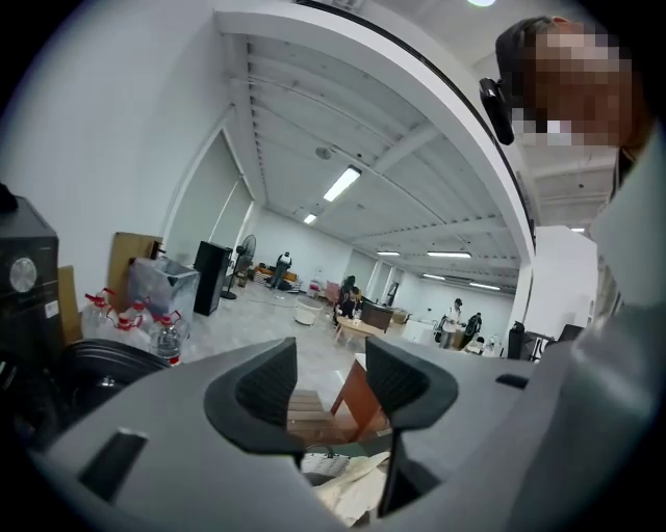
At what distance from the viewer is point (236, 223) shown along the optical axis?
13.076 ft

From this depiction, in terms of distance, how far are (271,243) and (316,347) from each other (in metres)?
3.736

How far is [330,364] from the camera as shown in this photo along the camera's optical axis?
6.752 feet

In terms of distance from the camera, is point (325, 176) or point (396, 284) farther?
point (396, 284)

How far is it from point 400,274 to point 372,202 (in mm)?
3304

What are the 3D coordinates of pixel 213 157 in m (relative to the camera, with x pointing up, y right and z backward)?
(1.512, -1.664, -1.694)

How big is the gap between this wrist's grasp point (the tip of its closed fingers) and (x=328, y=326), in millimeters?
3816

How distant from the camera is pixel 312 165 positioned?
8.129ft

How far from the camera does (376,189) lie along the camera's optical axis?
2540 mm

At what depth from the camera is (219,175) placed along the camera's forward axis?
2.080 metres

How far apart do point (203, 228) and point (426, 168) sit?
140.69 inches

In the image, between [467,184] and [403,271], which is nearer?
[467,184]

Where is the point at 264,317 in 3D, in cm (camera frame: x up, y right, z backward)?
(-106.5, -126.8, -283.7)

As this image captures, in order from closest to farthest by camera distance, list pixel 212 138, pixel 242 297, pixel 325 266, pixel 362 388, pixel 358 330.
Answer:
1. pixel 362 388
2. pixel 212 138
3. pixel 358 330
4. pixel 242 297
5. pixel 325 266

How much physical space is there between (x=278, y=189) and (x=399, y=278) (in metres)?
4.864

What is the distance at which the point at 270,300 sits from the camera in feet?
12.757

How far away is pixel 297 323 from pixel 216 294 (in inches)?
66.51

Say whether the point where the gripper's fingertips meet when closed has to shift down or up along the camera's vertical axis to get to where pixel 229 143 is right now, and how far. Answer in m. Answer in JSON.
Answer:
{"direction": "up", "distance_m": 1.859}

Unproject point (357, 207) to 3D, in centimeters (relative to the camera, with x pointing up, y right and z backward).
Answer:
(128.3, 62.4, -348.7)

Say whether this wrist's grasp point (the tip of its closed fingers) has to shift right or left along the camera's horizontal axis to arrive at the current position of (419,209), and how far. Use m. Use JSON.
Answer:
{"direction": "right", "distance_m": 1.633}

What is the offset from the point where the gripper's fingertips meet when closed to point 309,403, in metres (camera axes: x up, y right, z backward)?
(-1.186, -0.189, -0.991)

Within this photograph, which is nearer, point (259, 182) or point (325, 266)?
point (259, 182)

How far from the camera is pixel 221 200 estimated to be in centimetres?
254.9

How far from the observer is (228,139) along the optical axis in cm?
170.9

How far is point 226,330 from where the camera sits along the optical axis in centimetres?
185.9

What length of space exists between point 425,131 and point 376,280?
15.408ft

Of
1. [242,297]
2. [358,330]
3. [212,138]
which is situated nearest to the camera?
[212,138]
